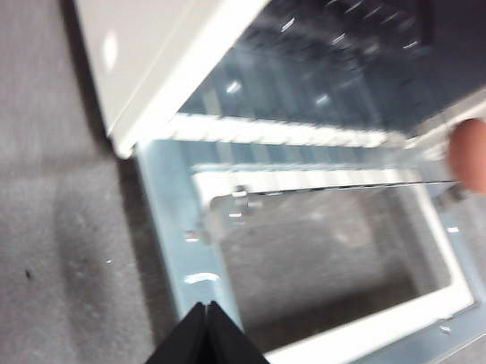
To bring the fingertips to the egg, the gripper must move 191 millimeters to the right, 17 millimeters up and 196 millimeters forward.
